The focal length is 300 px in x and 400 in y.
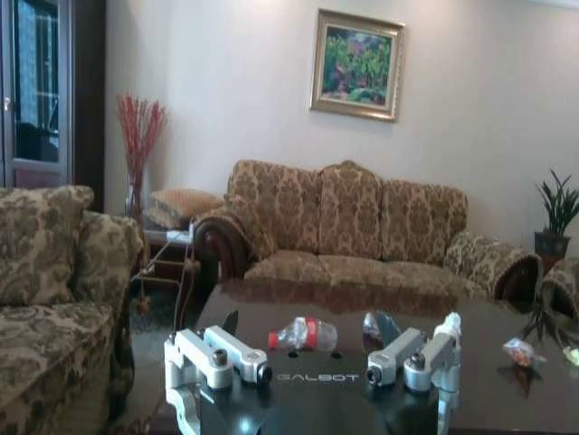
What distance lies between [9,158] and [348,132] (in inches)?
109.19

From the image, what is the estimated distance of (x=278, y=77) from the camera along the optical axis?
9.029ft

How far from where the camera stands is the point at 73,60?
7.270 ft

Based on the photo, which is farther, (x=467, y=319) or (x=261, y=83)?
(x=261, y=83)

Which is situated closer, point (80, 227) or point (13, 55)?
point (80, 227)

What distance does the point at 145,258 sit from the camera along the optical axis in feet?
4.94

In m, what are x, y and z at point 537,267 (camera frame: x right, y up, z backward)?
(1.681, -0.266, -2.026)

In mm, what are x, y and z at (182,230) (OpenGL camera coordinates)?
(-830, -75, -2166)

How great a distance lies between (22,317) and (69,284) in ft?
0.71

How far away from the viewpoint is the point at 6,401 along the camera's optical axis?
0.73 meters

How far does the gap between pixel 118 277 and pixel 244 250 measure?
810mm

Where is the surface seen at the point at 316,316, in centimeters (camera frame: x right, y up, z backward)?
(8.3, -28.9, -113.9)

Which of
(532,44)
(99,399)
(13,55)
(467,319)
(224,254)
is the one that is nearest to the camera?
(99,399)

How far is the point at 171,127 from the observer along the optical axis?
2.71 m

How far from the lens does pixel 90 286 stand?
122.8 cm

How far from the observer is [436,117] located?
9.474 ft

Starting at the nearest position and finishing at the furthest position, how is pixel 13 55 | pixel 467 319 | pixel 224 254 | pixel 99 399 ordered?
pixel 99 399, pixel 467 319, pixel 224 254, pixel 13 55

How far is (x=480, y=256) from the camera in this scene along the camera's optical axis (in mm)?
2205

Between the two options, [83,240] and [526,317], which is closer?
[83,240]

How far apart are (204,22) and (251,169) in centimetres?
113.7

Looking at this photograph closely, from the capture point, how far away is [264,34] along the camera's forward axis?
2.72m

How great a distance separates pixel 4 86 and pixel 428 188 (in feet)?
11.22

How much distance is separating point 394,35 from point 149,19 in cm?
225.5
